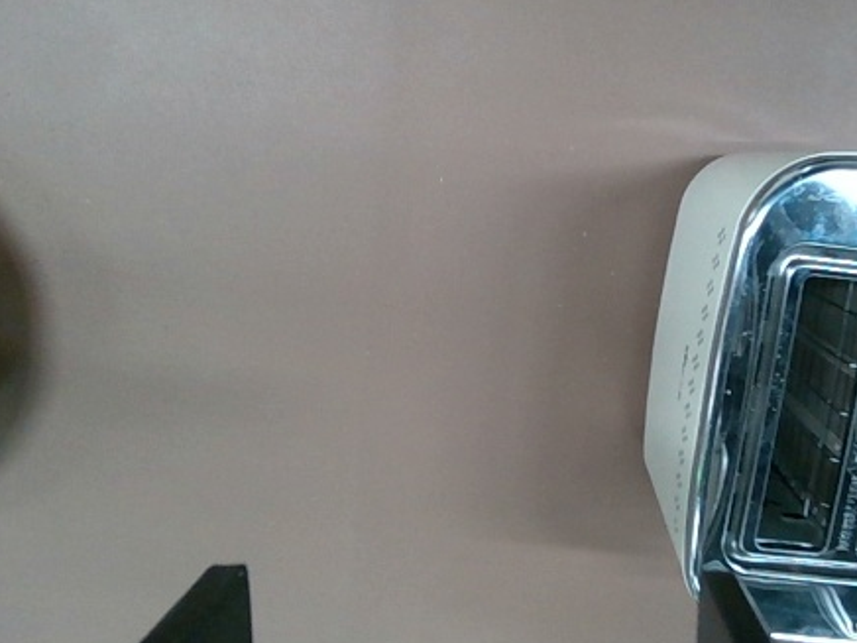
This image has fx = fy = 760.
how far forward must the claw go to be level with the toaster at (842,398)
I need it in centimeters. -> ~21.0 cm
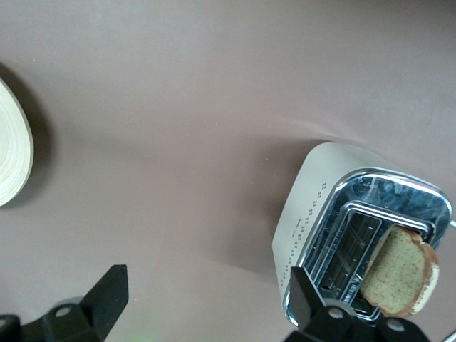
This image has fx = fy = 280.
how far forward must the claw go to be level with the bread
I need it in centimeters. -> ~15.4 cm
